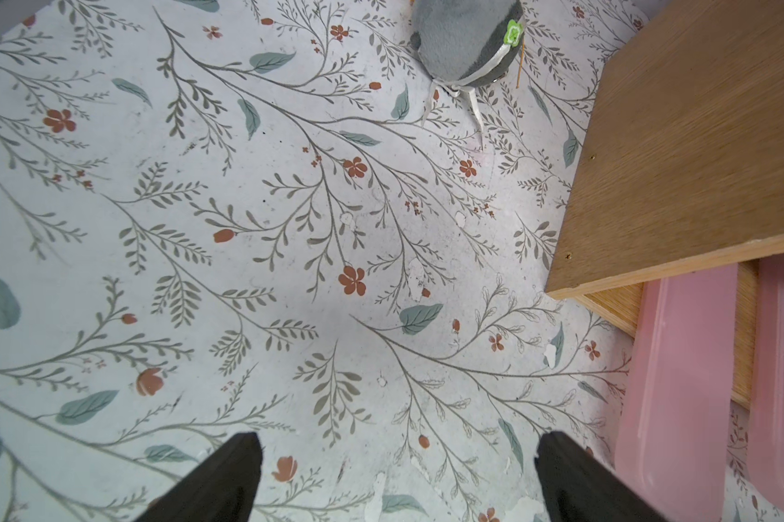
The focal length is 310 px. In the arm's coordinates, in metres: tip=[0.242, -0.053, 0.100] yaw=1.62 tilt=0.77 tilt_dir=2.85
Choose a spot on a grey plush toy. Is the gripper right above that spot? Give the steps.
Grey plush toy: at (467, 37)
Going straight down, the gripper lands at: (360, 404)
Error right in the image ≈ 0.054 m
Error up in the image ≈ 0.212 m
Image right, in the arm's axes = (cos(yaw), sin(yaw)) = (cos(1.62), sin(1.62)) = (-0.049, 0.999)
Image up, in the arm's axes = (-sin(yaw), cos(yaw)) = (-0.999, -0.049)
Move = error right · image right + error up · image up = 0.054 · (-0.049, 0.999) + 0.212 · (-0.999, -0.049) = (-0.214, 0.044) m
Target = tip + move = (0.242, -0.053) + (-0.214, 0.044) = (0.028, -0.009) m
Length of the move = √((-0.214)² + 0.044²) = 0.218 m
Lined up (within 0.02 m)? 0.218 ≥ 0.02, so no
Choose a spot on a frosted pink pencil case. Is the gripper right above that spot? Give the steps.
Frosted pink pencil case: at (669, 455)
Going straight down, the gripper lands at: (360, 404)
Error right in the image ≈ 0.203 m
Error up in the image ≈ -0.036 m
Image right, in the arm's axes = (cos(yaw), sin(yaw)) = (cos(1.62), sin(1.62)) = (-0.049, 0.999)
Image up, in the arm's axes = (-sin(yaw), cos(yaw)) = (-0.999, -0.049)
Move = error right · image right + error up · image up = 0.203 · (-0.049, 0.999) + (-0.036) · (-0.999, -0.049) = (0.026, 0.205) m
Target = tip + move = (0.242, -0.053) + (0.026, 0.205) = (0.268, 0.152) m
Length of the move = √(0.026² + 0.205²) = 0.207 m
Lined up (within 0.02 m)? 0.207 ≥ 0.02, so no
